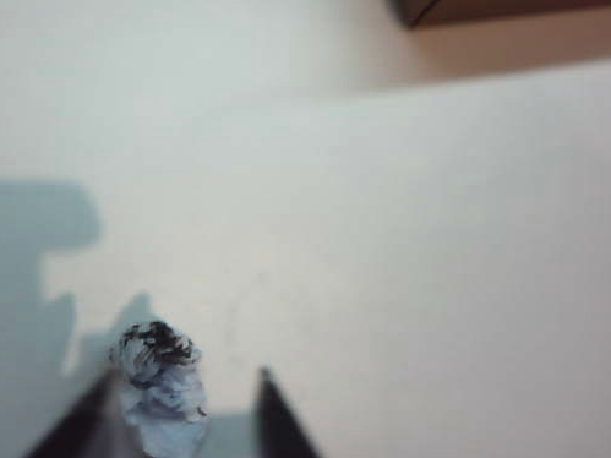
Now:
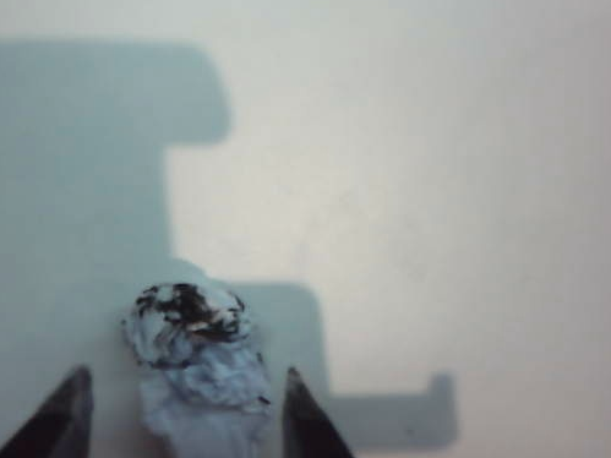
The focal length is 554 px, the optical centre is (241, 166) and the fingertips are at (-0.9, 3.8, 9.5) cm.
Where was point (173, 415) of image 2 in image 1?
[138, 422]
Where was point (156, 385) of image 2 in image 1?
[131, 396]
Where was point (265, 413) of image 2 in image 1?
[202, 422]
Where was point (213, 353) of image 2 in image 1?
[171, 374]
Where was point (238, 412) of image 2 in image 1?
[183, 421]
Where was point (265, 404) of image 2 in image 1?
[202, 416]
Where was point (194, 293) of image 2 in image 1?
[164, 326]
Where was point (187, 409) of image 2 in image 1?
[147, 419]
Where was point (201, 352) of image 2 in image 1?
[162, 374]
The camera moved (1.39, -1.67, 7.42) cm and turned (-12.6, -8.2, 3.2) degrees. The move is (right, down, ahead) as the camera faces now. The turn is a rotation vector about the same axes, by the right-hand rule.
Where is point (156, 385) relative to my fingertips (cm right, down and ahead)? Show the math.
In image 1: (131, 396)
Lens distortion: small
With the camera's turn undone = (131, 396) rotated by (12.6, 8.2, -3.2) degrees = (225, 264)
Shift in y = 264 − 385 = -121 px
Pixels from centre = 264 − 166 = 98 px
Depth = (focal length × move down − pixels from centre × move ahead) / shift = (554 × (-1.67) − 98 × 7.42) / (-121) = (-925.18 − 727.16) / (-121) = -1652.34 / (-121) = 13.7 cm
Right of the camera = (x − centre x) × depth / focal length = (156 − 241) × 13.7 / 554 = -2.1 cm
Down from the camera = (y − centre y) × depth / focal length = (385 − 166) × 13.7 / 554 = 5.4 cm
From the fingertips = (right, down, depth) − fingertips = (-2.1, 5.4, 13.7) − (-0.9, 3.8, 9.5) = (-1.2, 1.6, 4.2) cm
Would closing now pinch that exact spot? no
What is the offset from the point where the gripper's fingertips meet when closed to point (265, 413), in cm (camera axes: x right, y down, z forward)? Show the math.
In image 1: (202, 422)
Lens distortion: small
With the camera's turn undone = (202, 422) rotated by (12.6, 8.2, -3.2) degrees = (292, 285)
Shift in y = 285 − 413 = -128 px
Pixels from centre = 285 − 166 = 119 px
Depth = (focal length × move down − pixels from centre × move ahead) / shift = (554 × (-1.67) − 119 × 7.42) / (-128) = (-925.18 − 882.98) / (-128) = -1808.16 / (-128) = 14.1 cm
Right of the camera = (x − centre x) × depth / focal length = (265 − 241) × 14.1 / 554 = 0.6 cm
Down from the camera = (y − centre y) × depth / focal length = (413 − 166) × 14.1 / 554 = 6.3 cm
From the fingertips = (right, down, depth) − fingertips = (0.6, 6.3, 14.1) − (-0.9, 3.8, 9.5) = (1.5, 2.5, 4.6) cm
Would closing now pinch that exact spot? no
